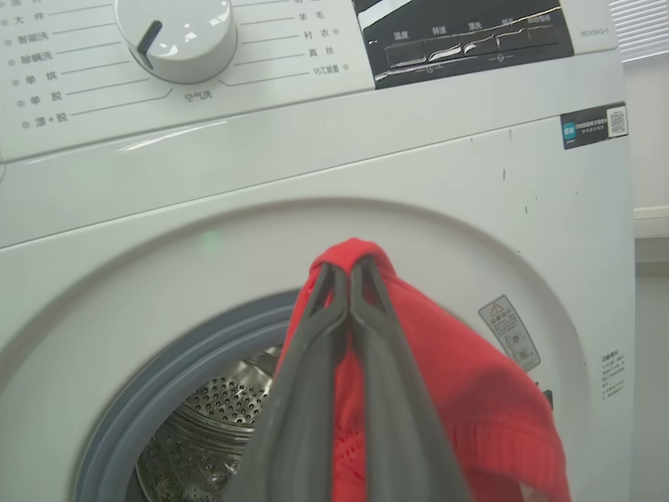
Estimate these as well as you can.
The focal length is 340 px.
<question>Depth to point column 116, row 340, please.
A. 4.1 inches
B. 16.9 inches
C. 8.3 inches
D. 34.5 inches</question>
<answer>C</answer>
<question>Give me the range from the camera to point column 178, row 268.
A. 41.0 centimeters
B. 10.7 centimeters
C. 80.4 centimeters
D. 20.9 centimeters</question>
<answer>D</answer>
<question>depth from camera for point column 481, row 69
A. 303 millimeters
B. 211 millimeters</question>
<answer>B</answer>
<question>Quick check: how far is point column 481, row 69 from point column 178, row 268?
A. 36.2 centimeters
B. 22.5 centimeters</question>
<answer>B</answer>
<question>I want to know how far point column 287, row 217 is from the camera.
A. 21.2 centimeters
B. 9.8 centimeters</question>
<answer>A</answer>
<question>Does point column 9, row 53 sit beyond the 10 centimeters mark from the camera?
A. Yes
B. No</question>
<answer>A</answer>
